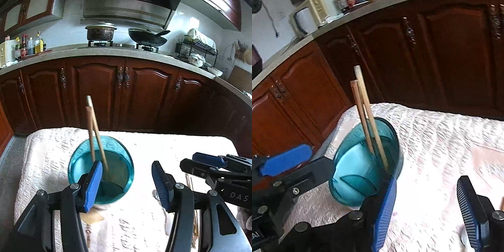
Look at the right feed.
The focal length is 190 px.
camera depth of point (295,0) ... 140.1 cm.
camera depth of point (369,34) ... 93.8 cm.
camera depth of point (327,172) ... 13.7 cm.
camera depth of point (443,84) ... 91.2 cm.
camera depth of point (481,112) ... 89.3 cm.
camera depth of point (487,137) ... 26.0 cm.
